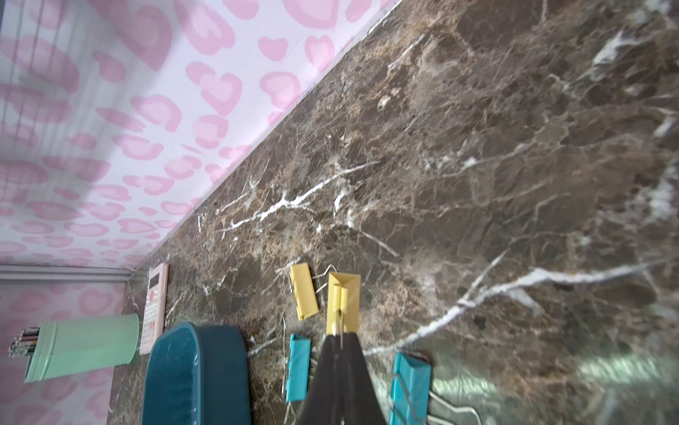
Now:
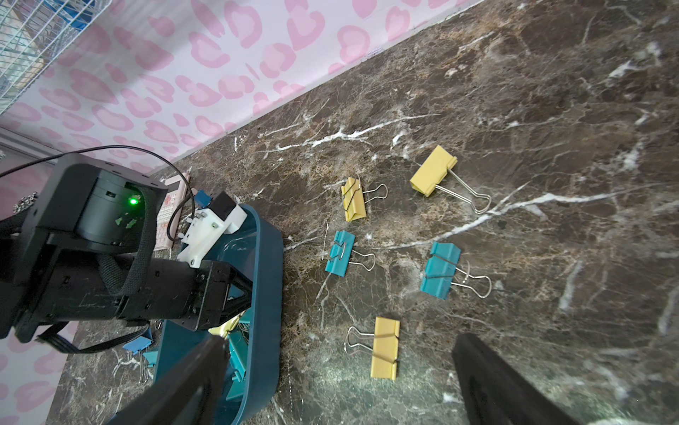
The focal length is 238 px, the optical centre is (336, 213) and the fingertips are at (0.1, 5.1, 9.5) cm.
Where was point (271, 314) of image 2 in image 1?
out of view
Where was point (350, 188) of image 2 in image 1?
[295, 281]
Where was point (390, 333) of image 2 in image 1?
out of view
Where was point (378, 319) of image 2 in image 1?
out of view
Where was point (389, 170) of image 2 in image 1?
[335, 245]
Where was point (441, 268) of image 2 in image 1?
[404, 405]
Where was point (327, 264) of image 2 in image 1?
[286, 381]
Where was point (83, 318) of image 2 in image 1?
out of view
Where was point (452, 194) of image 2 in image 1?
[409, 276]
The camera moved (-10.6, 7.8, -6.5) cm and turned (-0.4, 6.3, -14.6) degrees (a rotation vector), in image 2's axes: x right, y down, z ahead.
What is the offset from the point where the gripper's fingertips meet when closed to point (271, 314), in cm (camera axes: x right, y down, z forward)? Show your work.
Match in image 1: out of view, so can't triangulate
Depth ≈ 29.0 cm
Right of the camera ≈ -8.0 cm
Down from the camera ≈ 11.5 cm
From the fingertips = (right, down, depth) - fingertips = (-8.0, 11.5, 29.0) - (0.1, 5.1, 9.5) = (-8.1, 6.4, 19.5) cm
Between the fingers? no
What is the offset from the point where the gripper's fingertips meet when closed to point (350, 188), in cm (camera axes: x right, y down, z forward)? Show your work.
Match in image 1: (295, 281)
Lens distortion: small
Without the rotation = (295, 281) rotated by (0.4, -6.3, 14.6) degrees = (252, 265)
Parallax in x = 252 - 350 = -98 px
Pixels from centre = 252 - 336 = -84 px
Depth = (focal length * move right - pixels from centre * move ahead) / parallax = (238 * (-10.6) - (-84) * (-6.5)) / (-98) = (-2522.8 - 546) / (-98) = -3068.8 / (-98) = 31.3 cm
Right of the camera ≈ 1.9 cm
Down from the camera ≈ -3.0 cm
From the fingertips = (right, down, depth) - fingertips = (1.9, -3.0, 31.3) - (0.1, 5.1, 9.5) = (1.8, -8.1, 21.8) cm
Between the fingers? no
